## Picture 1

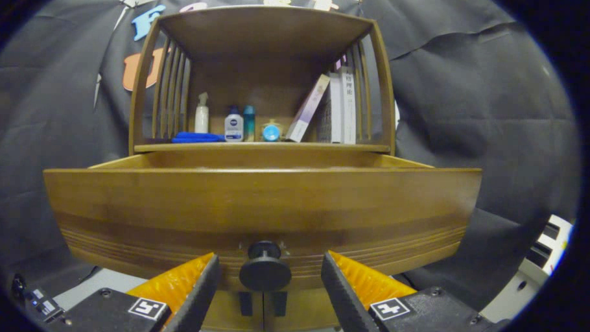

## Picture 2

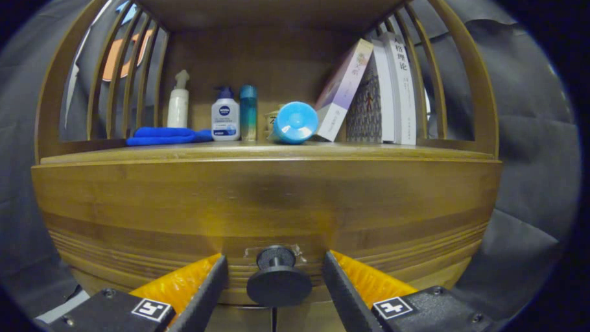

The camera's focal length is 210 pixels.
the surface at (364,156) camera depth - 134 millimeters
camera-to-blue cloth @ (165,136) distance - 300 millimeters
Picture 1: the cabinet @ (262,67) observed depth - 676 millimeters
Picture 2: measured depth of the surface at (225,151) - 122 millimeters
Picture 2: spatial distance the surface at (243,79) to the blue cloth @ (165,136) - 246 millimeters
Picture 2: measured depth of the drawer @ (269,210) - 129 millimeters
